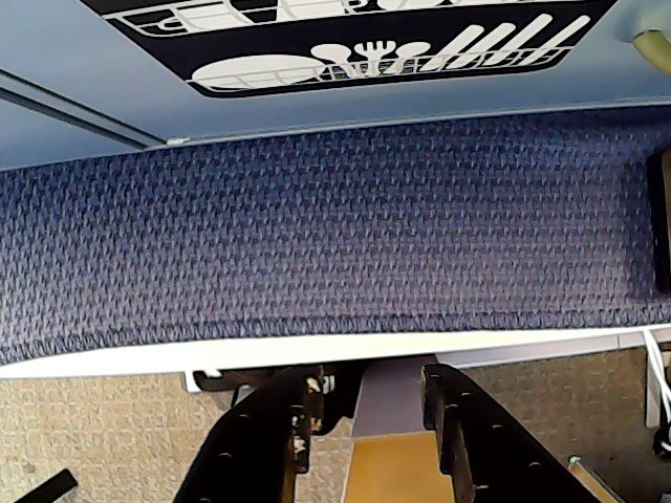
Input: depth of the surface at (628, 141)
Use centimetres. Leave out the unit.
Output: 25.1
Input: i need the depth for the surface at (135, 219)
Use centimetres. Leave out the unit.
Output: 25.6
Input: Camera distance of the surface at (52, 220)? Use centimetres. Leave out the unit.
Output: 25.7
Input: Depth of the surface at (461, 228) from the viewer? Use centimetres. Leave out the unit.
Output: 25.6
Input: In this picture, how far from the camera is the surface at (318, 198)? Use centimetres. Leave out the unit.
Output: 25.5
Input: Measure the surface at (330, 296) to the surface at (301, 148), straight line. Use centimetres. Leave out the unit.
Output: 5.6
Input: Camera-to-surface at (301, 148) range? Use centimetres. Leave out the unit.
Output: 25.4
